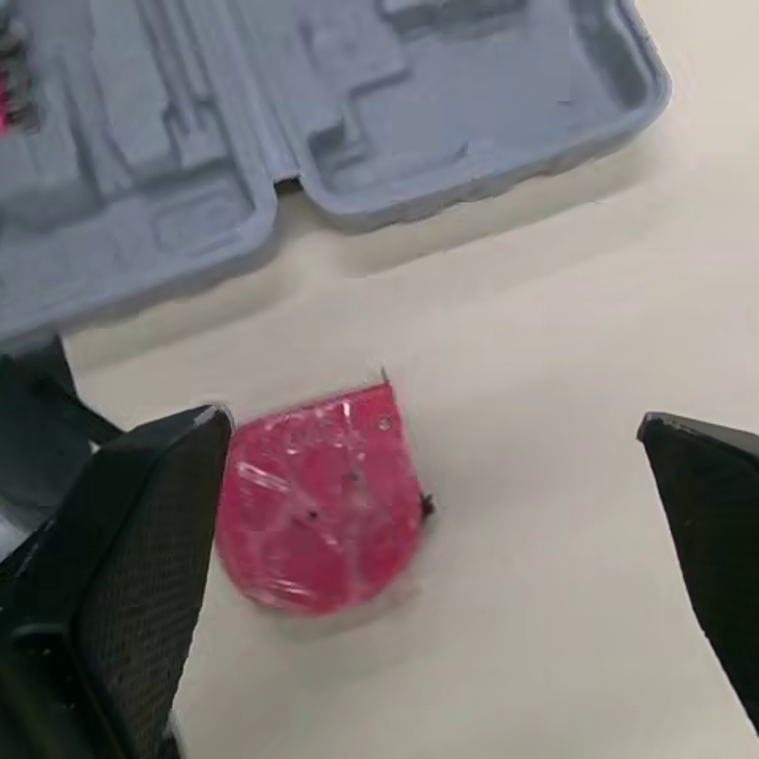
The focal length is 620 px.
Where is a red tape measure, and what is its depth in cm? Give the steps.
Position in the image: (315, 506)
Opposite edges: (285, 410), (350, 607)
Size in the image = sqrt((350 - 285)^2 + (607 - 410)^2) = 207 px
Real size ≈ 5.5 cm
Distance from the camera = focal length * real size / size in the image = 620 * 5.5 / 207 = 16.5 cm
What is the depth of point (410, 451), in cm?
18.5
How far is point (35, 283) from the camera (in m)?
0.18
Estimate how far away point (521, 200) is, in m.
0.20
